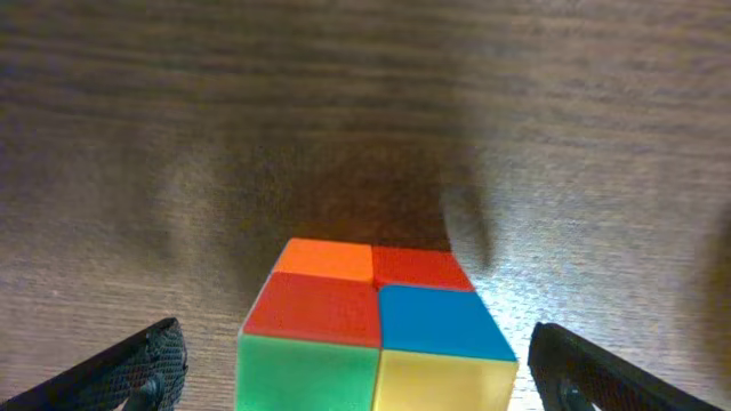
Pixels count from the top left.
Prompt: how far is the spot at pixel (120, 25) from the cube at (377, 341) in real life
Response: 4.0 in

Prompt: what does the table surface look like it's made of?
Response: Wood, or a wood-look laminate.

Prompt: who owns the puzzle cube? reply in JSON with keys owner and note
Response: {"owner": null, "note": "can't tell from the photo"}

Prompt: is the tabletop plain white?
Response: No, it's brown.

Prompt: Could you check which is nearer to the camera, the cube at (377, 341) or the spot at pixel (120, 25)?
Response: The cube at (377, 341)

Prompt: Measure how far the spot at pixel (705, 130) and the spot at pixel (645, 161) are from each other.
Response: 0.7 in

